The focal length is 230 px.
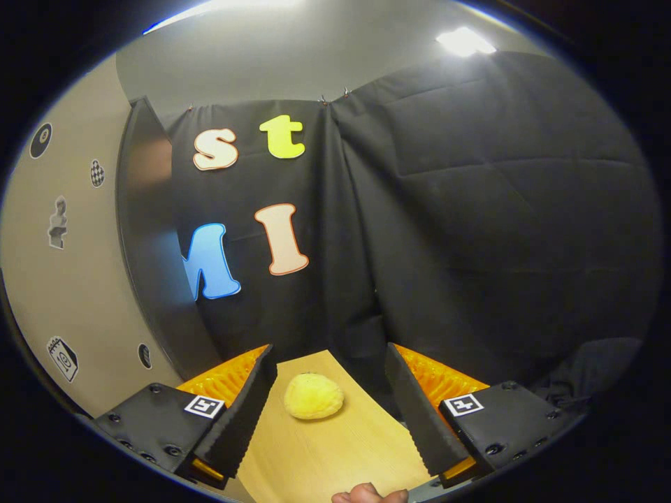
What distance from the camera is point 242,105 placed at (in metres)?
0.302

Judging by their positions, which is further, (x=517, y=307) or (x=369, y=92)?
(x=369, y=92)

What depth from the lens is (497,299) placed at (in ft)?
0.779

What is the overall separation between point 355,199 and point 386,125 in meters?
0.151

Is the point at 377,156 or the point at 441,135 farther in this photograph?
the point at 377,156

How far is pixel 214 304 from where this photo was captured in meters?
0.290

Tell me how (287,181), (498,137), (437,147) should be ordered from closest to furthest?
(498,137) < (437,147) < (287,181)

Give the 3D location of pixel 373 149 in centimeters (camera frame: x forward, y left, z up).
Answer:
(32.0, -6.2, 18.4)

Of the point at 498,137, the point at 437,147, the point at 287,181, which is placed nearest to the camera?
the point at 498,137

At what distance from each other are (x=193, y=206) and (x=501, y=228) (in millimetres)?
415

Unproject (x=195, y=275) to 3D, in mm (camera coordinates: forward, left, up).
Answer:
(274, 200, -38)

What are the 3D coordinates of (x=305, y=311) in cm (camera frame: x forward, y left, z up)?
(35.4, 5.0, -11.3)

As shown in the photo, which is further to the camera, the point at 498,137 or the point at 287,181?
the point at 287,181

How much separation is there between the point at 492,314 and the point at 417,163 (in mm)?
261

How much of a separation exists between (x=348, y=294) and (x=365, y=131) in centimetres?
31.3

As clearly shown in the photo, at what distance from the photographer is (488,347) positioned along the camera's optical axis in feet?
0.823

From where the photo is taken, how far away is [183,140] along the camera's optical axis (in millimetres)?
254

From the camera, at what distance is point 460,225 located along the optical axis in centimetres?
25.6

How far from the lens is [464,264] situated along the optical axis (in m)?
0.263

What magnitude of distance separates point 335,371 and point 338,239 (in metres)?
0.232

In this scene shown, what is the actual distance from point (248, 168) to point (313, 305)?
0.275 m

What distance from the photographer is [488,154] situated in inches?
8.15

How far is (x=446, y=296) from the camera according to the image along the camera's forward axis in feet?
0.946
